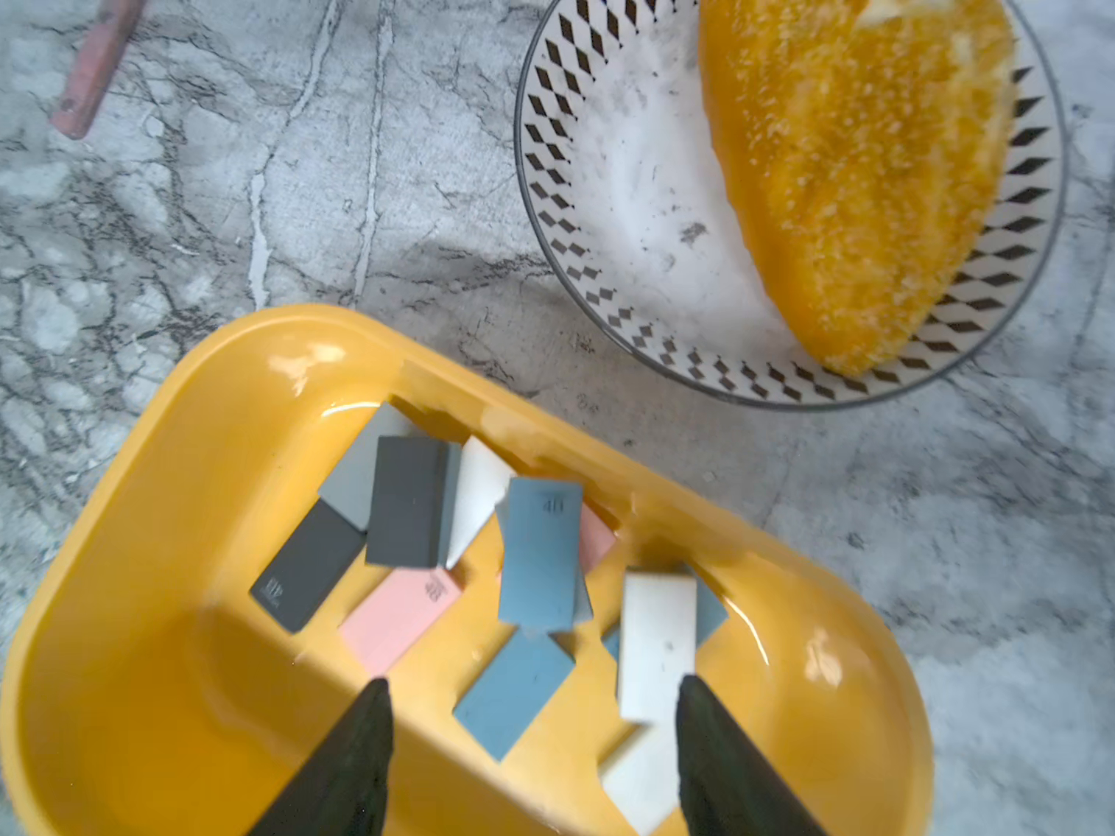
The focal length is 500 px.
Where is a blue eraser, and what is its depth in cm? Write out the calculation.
Position in the image: (497, 710)
Opposite edges: (486, 669), (539, 712)
Span in the image = √((539 - 486)² + (712 - 669)²) = 68 px
True span ≈ 2.5 cm
Distance from the camera = focal length · true span / span in the image = 500 · 2.5 / 68 = 18.4 cm
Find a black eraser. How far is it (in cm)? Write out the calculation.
Position in the image: (315, 557)
Opposite edges: (281, 547), (333, 587)
Span in the image = √((333 - 281)² + (587 - 547)²) = 66 px
True span ≈ 2.6 cm
Distance from the camera = focal length · true span / span in the image = 500 · 2.6 / 66 = 19.7 cm
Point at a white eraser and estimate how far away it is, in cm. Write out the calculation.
Position in the image: (659, 596)
Opposite edges: (621, 645), (694, 650)
Span in the image = √((694 - 621)² + (650 - 645)²) = 73 px
True span ≈ 2.5 cm
Distance from the camera = focal length · true span / span in the image = 500 · 2.5 / 73 = 17.1 cm
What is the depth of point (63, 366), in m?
0.23
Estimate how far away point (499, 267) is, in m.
0.23
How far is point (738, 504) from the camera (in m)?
0.21
